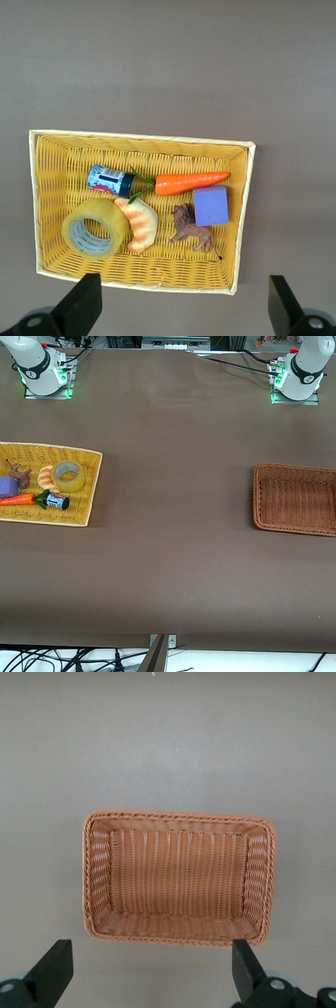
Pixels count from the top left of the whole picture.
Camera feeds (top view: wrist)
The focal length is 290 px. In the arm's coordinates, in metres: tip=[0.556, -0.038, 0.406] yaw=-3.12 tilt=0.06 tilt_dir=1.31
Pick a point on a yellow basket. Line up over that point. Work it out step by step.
Yellow basket: pixel (139, 278)
Going straight down, the gripper lands at: (201, 174)
Gap right in the image ≈ -0.125 m
Gap up in the image ≈ -0.200 m
Image right, in the arm's axes = (cos(yaw), sin(yaw)) = (cos(-3.12), sin(-3.12)) = (-1.000, -0.022)
Image up, in the arm's axes = (-sin(yaw), cos(yaw)) = (0.022, -1.000)
Move = gap right × image right + gap up × image up = -0.125 × (-1.000, -0.022) + (-0.200) × (0.022, -1.000) = (0.121, 0.203) m
Target = tip + move = (0.556, -0.038) + (0.121, 0.203) = (0.677, 0.165) m
Distance to move = √(0.121² + 0.203²) = 0.236 m
Already lined up (within 0.02 m)? 0.236 ≥ 0.02, so no
